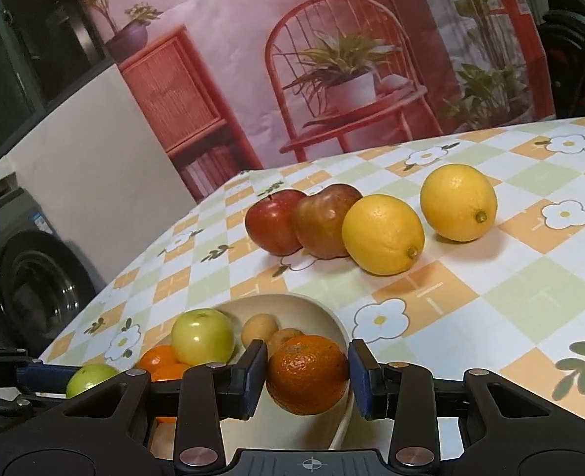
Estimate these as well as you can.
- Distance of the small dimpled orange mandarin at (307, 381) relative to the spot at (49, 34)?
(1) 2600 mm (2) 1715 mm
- 2
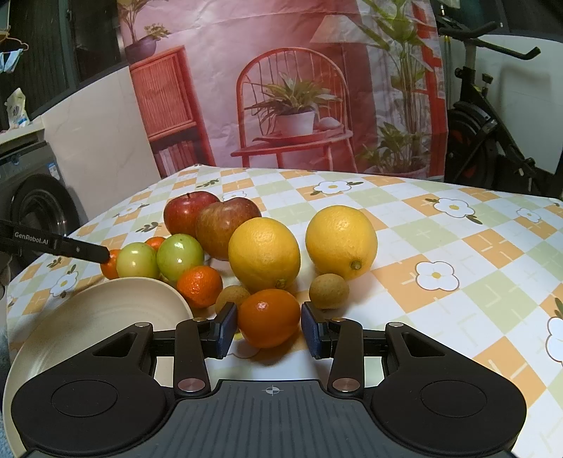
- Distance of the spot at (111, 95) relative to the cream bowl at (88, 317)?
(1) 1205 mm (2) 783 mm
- 1
